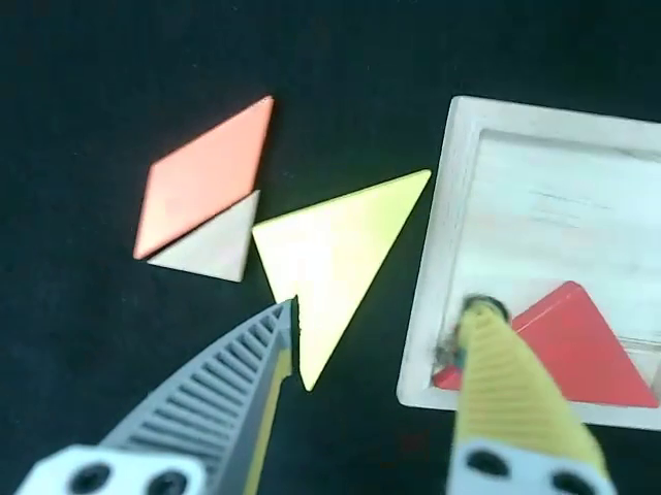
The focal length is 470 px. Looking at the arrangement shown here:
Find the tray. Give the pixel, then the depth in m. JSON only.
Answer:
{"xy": [558, 175], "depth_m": 0.171}

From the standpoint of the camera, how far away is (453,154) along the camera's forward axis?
167 millimetres

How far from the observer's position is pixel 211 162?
0.16 meters

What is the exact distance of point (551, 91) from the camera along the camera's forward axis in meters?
0.17

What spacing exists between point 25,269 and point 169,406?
119 mm

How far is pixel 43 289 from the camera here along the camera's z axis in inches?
6.89

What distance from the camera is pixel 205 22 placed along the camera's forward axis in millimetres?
159

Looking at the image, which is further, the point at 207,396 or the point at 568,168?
the point at 568,168

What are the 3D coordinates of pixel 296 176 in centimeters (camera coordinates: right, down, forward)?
(-0.8, -2.3, 17.0)

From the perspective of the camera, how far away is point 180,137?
6.54 inches

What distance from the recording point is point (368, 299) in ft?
0.59

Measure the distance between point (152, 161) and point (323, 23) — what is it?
0.08 meters

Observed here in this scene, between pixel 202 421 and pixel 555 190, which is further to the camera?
pixel 555 190

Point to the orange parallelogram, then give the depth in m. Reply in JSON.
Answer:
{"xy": [208, 175], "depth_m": 0.161}

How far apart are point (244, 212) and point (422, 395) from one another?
9.9 centimetres

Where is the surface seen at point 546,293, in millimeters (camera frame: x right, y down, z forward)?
(87, 20, 180)

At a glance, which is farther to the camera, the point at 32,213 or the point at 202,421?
the point at 32,213

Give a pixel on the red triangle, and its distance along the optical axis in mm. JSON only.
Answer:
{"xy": [578, 345], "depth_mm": 182}

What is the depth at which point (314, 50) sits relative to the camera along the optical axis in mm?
162
